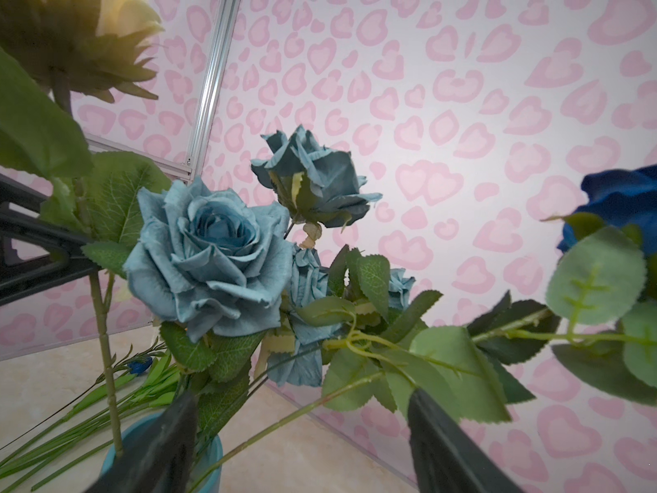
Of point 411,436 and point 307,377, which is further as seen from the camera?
point 307,377

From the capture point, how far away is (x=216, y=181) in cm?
73.9

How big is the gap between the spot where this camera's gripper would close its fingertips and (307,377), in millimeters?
112

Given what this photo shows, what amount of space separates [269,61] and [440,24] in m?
0.39

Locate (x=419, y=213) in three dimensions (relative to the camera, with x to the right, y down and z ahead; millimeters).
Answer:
(173, -60, 554)

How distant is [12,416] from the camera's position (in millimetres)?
349

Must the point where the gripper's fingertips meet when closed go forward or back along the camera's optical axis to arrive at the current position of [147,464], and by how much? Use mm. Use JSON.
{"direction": "back", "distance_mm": 33}

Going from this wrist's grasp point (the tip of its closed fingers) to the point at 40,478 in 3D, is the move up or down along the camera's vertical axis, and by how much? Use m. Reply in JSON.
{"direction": "down", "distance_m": 0.213}

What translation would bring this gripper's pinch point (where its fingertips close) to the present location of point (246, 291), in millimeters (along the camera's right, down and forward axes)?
(-29, -31, 37)

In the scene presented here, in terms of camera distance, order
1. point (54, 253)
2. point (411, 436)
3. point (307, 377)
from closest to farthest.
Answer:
point (411, 436) → point (54, 253) → point (307, 377)

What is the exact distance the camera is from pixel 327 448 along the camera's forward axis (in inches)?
20.09

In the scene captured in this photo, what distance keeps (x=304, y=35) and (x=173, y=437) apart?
78.5 cm

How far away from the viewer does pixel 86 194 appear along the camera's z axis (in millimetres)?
133

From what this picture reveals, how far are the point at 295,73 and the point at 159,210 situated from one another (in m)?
0.65

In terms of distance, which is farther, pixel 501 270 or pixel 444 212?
pixel 444 212

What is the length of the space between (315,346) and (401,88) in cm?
55.3

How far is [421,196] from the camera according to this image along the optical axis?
0.55 m

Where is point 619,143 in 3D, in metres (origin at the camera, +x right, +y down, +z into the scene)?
(0.430, -0.144, 0.458)

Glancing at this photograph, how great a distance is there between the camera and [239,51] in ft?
2.37

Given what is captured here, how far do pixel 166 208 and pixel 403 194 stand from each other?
0.50 meters

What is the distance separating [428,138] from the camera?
55.6 centimetres

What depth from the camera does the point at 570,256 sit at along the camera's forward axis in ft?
0.42

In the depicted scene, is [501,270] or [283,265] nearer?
[283,265]

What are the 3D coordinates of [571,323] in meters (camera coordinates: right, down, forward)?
(0.100, 0.030, 0.125)

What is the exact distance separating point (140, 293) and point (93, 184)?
0.220 feet

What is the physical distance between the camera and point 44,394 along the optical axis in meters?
0.40

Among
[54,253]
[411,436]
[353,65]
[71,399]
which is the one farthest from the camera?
[353,65]
